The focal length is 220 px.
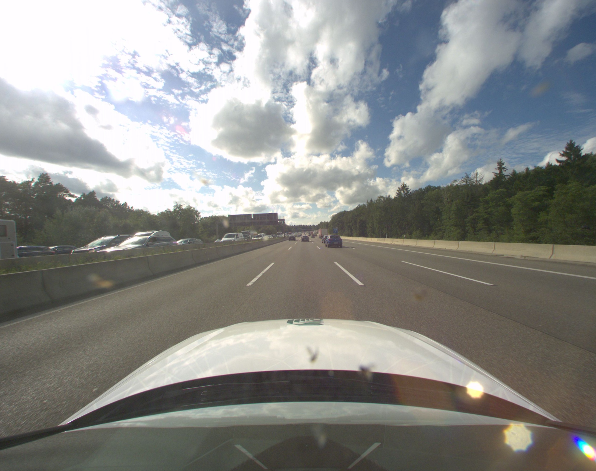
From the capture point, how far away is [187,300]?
17.7 ft

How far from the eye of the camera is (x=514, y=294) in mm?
5399

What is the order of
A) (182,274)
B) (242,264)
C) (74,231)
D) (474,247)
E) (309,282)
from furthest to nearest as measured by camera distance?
(74,231)
(474,247)
(242,264)
(182,274)
(309,282)

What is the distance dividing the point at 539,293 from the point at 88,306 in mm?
10630

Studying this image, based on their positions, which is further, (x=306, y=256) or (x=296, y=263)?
(x=306, y=256)

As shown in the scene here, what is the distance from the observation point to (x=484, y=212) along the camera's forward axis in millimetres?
47471

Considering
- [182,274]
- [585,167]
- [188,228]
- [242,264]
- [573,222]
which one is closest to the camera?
[182,274]

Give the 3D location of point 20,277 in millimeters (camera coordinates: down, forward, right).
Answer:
(920, 4862, -6146)

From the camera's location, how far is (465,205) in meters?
55.7

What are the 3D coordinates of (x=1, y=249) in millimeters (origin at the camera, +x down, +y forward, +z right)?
(792, 12001, -16184)

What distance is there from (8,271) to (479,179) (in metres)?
75.2

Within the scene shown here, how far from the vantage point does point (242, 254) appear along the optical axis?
727 inches

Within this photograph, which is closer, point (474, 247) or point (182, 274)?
point (182, 274)

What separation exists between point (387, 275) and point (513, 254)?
37.3 ft

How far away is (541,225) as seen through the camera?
37.0 metres

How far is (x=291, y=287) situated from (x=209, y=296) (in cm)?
227

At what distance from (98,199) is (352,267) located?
87.5 meters

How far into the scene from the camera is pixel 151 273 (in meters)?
8.75

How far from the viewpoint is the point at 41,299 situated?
201 inches

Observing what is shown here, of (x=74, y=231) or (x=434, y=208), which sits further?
(x=434, y=208)

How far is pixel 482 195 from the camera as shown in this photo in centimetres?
5510

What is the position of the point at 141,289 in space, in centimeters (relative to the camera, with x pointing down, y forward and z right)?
(163, 664, -479)

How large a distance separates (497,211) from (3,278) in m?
71.0
